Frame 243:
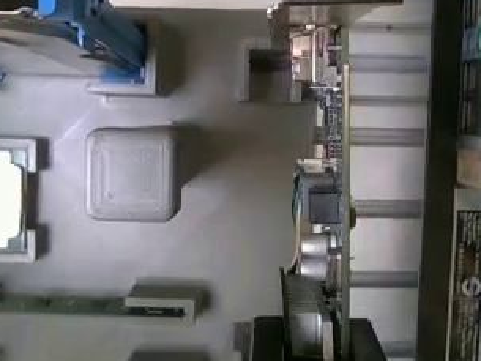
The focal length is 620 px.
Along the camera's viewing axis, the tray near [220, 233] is 13.4 inches out.
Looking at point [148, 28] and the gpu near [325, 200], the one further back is point [148, 28].
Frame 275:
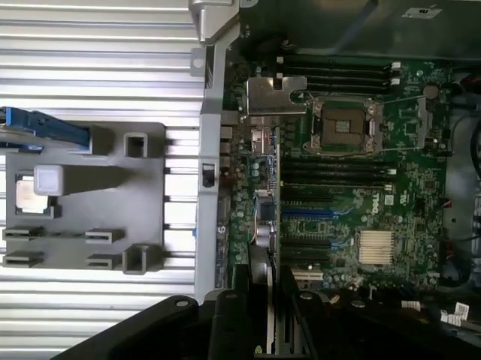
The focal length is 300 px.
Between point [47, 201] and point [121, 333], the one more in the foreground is point [121, 333].
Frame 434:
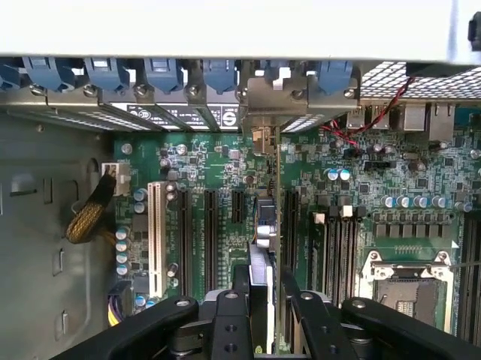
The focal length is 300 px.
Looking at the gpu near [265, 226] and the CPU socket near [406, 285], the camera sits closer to the gpu.
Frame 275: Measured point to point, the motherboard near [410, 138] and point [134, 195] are 14.9 inches apart.
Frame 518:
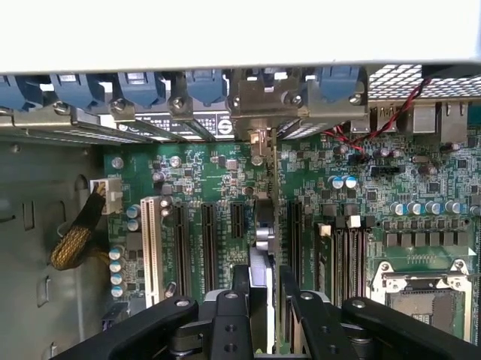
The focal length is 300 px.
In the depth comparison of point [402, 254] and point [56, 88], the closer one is point [56, 88].
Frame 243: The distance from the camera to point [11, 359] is 13.7 inches.
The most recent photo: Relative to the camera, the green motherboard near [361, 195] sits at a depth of 8.4 inches.
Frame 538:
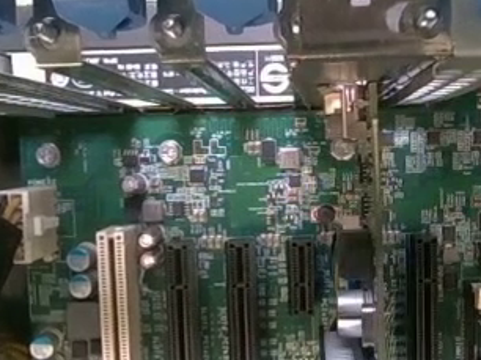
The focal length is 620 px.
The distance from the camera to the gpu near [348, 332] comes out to 5.7 inches.
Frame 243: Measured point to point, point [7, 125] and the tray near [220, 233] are 5.1 inches apart.
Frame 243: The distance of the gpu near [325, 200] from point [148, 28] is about 6.8 inches.
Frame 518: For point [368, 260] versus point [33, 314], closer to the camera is point [33, 314].
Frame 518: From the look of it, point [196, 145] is 8.3 inches from the camera.
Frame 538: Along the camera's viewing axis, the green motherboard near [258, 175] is 8.3 inches out.
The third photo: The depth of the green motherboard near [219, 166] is 8.9 inches.
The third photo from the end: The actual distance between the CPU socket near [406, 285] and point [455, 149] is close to 4.5 inches.
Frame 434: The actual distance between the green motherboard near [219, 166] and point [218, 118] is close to 2.6 inches.
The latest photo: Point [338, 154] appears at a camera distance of 7.9 inches.
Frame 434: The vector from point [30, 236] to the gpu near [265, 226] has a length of 4.6 inches.
